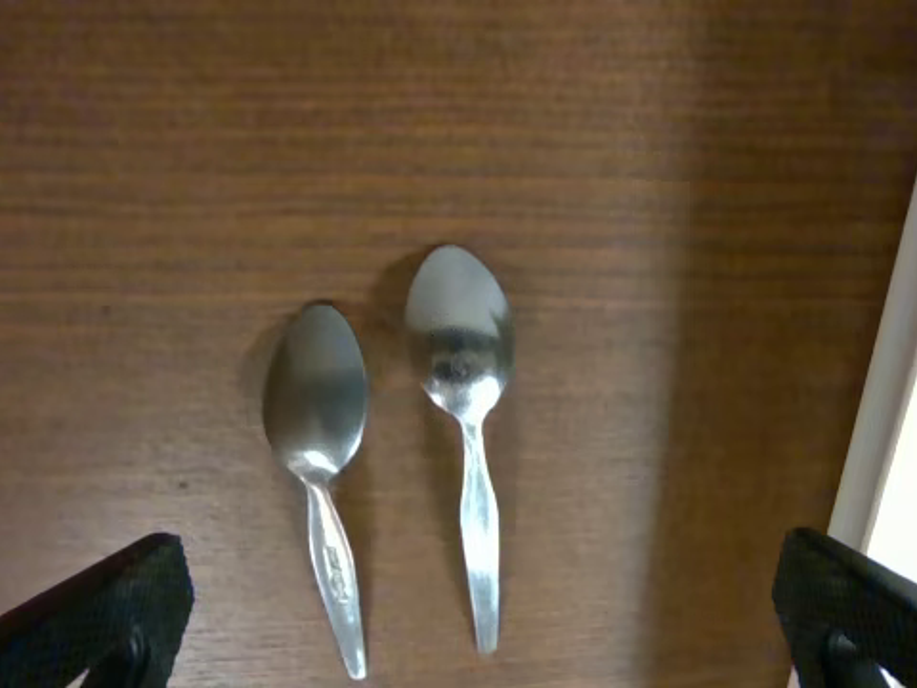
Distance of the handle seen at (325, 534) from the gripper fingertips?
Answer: 98 mm
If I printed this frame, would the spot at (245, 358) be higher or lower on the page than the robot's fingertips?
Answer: higher
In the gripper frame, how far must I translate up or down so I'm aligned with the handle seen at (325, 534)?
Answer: down by 56 mm
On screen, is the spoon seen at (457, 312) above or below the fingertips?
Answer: above
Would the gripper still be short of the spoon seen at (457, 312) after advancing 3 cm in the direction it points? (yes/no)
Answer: yes
